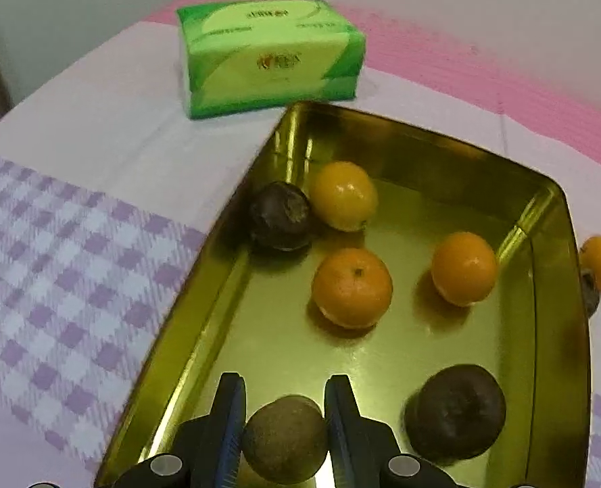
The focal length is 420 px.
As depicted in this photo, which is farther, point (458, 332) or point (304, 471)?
point (458, 332)

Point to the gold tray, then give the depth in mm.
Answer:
(560,361), 168 mm

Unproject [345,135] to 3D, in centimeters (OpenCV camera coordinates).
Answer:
(2.8, -6.6, 24.8)

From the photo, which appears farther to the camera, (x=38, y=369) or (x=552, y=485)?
(x=38, y=369)

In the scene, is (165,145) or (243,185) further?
(165,145)

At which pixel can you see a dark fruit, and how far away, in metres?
(455,421), 0.152 metres

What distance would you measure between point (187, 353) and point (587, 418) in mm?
176

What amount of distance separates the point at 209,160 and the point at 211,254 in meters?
0.112

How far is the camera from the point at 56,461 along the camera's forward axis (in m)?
0.145

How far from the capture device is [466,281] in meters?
0.194

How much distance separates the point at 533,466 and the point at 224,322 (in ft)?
0.553

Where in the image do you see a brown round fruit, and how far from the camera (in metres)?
(284, 449), 0.097 metres

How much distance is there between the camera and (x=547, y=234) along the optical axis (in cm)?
21.9

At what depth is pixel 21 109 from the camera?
0.989ft

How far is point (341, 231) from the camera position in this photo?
236mm

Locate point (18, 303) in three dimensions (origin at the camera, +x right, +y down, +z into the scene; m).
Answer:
(-0.156, 0.030, 0.190)

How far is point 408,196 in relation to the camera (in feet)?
0.851

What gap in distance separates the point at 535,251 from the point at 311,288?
145 millimetres

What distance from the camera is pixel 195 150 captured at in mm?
271

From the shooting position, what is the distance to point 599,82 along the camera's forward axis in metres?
0.373
